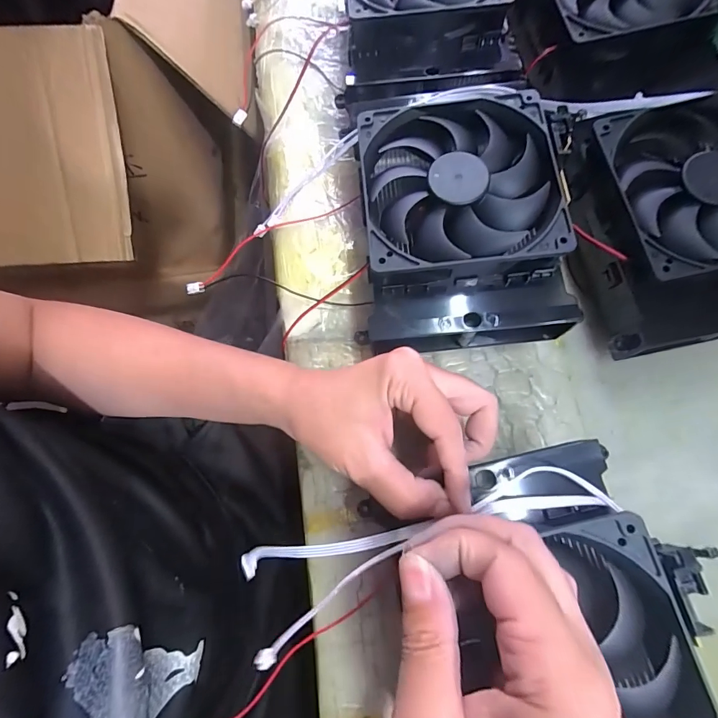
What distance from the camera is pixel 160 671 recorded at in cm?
25.3

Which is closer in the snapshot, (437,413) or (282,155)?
(437,413)

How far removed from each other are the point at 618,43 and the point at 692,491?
33.3 centimetres

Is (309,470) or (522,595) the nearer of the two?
(522,595)

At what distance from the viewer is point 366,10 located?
0.971 feet

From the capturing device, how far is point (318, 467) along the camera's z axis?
11.17 inches

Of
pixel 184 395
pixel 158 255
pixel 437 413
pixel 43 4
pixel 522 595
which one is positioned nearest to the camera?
pixel 522 595

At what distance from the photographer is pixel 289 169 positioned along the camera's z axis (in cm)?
35.6

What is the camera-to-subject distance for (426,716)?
5.10 inches

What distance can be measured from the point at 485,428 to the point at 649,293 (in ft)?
0.514

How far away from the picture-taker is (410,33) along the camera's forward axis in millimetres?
301

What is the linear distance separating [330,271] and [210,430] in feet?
0.718

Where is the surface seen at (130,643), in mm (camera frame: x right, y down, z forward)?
(-116, 145, 204)

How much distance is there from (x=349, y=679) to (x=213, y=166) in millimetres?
641

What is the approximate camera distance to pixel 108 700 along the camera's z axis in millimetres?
195

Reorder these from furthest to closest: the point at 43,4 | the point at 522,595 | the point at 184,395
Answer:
the point at 43,4 → the point at 184,395 → the point at 522,595

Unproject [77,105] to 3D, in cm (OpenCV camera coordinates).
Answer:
(-24.4, -22.0, 34.8)

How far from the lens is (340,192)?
34.9 cm

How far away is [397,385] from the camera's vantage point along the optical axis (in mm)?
208

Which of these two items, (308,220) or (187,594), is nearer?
(187,594)

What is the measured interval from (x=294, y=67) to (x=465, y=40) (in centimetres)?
17.0

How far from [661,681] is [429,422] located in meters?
0.148

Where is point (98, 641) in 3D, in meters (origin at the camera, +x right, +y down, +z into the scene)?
(-0.130, 0.141, 0.201)
